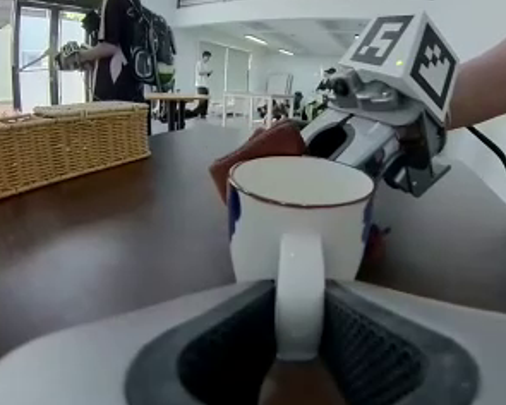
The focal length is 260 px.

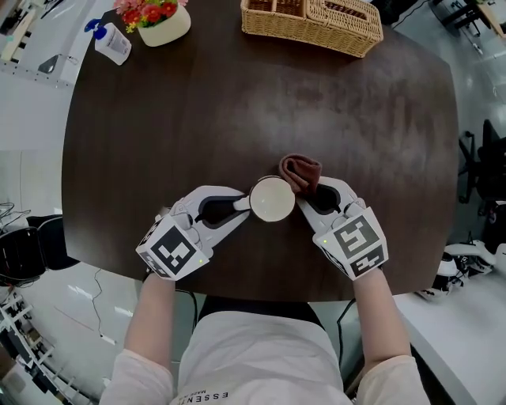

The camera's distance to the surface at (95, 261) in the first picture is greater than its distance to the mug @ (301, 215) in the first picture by 9.8 centimetres.
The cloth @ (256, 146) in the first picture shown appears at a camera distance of 19.6 centimetres.
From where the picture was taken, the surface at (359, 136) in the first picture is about 18.4 centimetres away.
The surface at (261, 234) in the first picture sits 12.1 centimetres from the camera.
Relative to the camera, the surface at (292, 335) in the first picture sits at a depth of 10.3 centimetres.
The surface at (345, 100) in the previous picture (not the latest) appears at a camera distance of 20.7 centimetres.
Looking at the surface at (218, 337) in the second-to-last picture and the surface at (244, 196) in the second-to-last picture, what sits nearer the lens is the surface at (218, 337) in the second-to-last picture.
